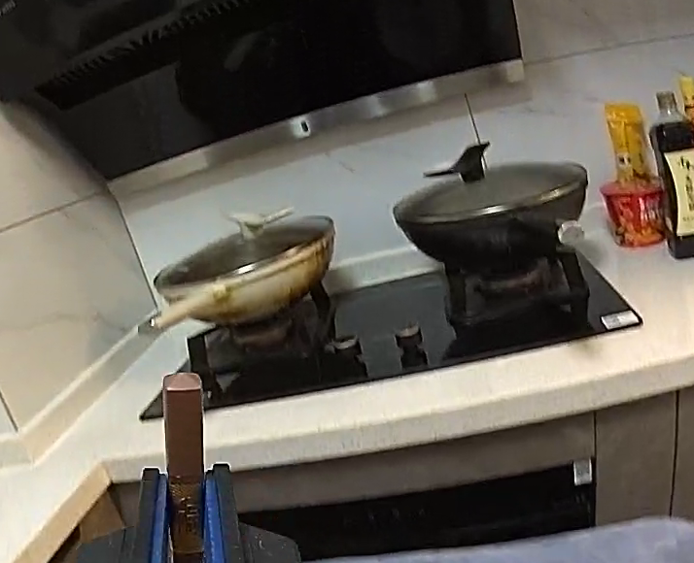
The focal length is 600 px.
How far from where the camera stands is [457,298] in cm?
98.3

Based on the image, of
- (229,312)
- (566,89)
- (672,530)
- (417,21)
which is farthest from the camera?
(566,89)

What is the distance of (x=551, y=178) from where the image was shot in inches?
33.42

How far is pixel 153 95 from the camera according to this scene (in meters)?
1.06

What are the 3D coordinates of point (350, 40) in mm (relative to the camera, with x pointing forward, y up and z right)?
(1028, 431, 25)

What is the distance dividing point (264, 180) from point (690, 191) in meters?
0.84

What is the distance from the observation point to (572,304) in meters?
0.86

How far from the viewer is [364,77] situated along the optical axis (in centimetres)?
108.4

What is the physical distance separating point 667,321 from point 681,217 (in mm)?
256

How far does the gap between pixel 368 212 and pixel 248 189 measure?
0.849 ft

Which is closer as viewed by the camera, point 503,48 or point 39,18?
point 39,18

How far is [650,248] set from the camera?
1.02 metres

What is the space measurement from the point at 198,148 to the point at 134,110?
15.3 centimetres

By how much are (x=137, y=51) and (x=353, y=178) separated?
0.50 meters

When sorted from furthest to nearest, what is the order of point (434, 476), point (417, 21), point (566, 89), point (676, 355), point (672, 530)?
1. point (566, 89)
2. point (417, 21)
3. point (434, 476)
4. point (676, 355)
5. point (672, 530)

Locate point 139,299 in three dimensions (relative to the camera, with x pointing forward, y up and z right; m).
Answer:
(1.289, -0.038, -0.461)

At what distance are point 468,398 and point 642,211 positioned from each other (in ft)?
1.86

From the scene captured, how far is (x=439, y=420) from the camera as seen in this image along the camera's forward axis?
709mm

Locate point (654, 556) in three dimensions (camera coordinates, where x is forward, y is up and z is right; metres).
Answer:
(0.460, -0.233, 0.299)

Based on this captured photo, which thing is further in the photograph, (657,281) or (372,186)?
(372,186)

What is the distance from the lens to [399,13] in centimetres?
99.2

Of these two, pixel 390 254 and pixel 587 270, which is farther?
pixel 390 254

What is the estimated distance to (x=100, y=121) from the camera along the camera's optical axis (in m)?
1.09
